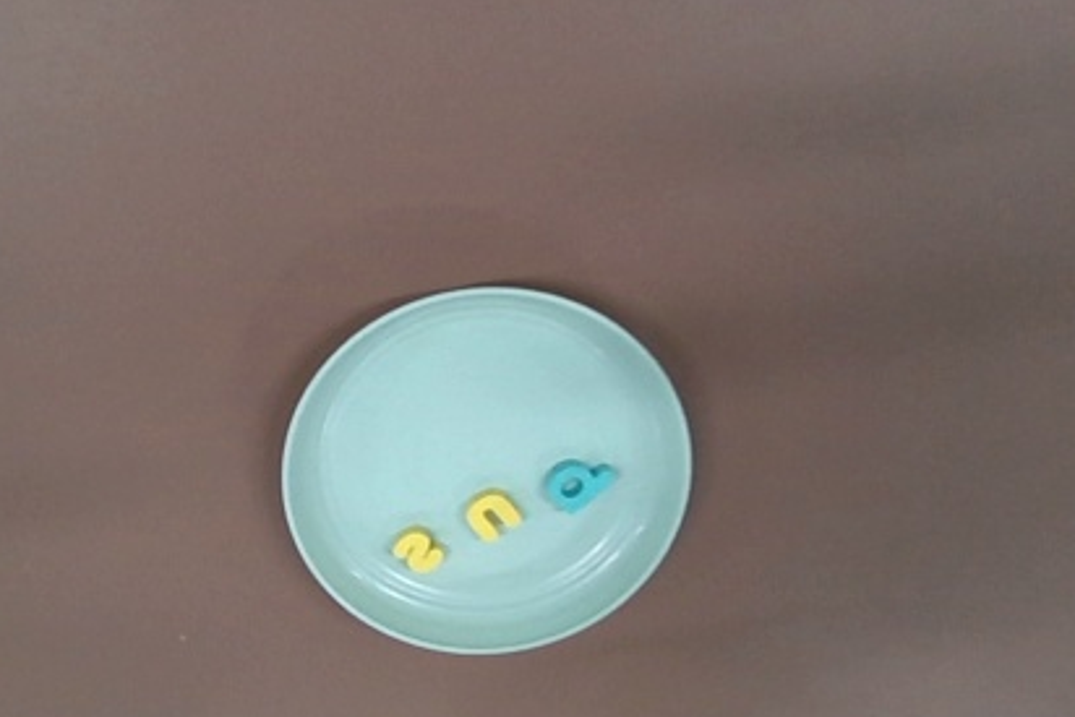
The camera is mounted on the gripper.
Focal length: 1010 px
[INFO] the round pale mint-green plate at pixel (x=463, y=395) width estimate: 196 mm.
